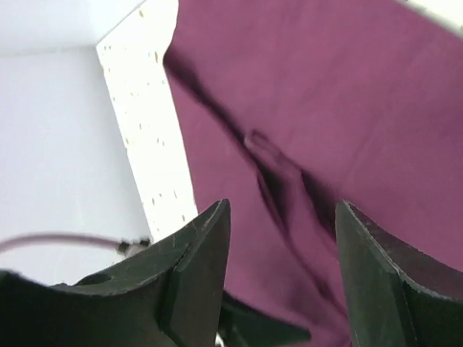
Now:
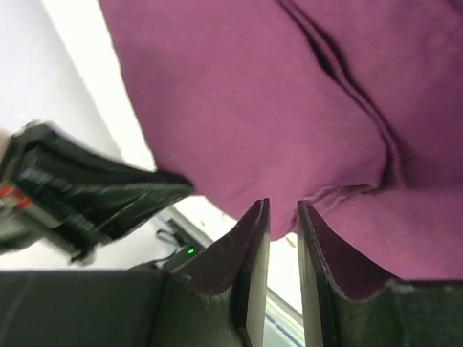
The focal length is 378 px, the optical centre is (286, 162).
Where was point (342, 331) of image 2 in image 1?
on the gripper
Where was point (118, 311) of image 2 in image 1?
on the gripper
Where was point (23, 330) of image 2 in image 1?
on the gripper
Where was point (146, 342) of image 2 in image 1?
on the gripper
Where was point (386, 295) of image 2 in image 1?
on the gripper
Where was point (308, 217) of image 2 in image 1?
on the gripper
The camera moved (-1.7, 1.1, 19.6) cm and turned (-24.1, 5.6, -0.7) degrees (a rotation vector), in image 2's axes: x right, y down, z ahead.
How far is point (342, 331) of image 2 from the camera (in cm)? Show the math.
In image 1: it moves with the camera, so can't triangulate
Depth by eye ≈ 5.2 cm
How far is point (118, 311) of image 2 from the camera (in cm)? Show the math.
In image 1: it moves with the camera, so can't triangulate
Depth by eye ≈ 3.2 cm
